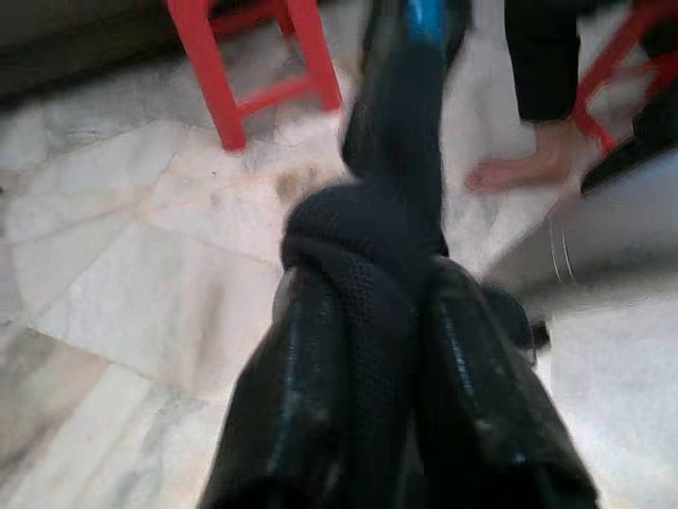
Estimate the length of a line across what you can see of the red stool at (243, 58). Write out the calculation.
True span ≈ 28.7 cm
Edge pixels: (197, 77), (321, 28)
Apparent span = √((321 − 197)² + (77 − 28)²) = 133 px
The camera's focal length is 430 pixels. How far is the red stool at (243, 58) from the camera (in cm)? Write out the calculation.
Depth = focal length × true span / apparent span = 430 × 28.7 / 133 = 92.8 cm
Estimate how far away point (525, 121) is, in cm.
80.9
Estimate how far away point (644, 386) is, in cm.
77.5
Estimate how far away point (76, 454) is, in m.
0.83
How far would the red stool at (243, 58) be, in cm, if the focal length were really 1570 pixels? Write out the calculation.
Depth = focal length × true span / apparent span = 1570 × 28.7 / 133 = 338.8 cm
